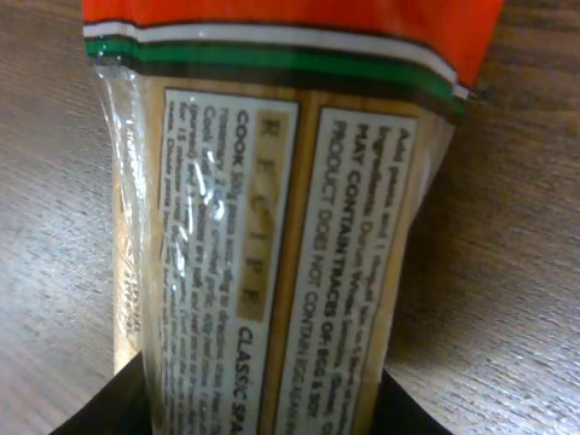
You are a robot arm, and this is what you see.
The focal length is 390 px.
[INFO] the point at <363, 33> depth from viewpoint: 2.1 inches.
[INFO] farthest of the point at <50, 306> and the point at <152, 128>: The point at <50, 306>.
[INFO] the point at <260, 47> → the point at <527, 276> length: 2.9 inches.
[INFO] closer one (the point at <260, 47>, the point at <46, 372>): The point at <260, 47>.
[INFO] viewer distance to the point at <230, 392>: 2.4 inches.
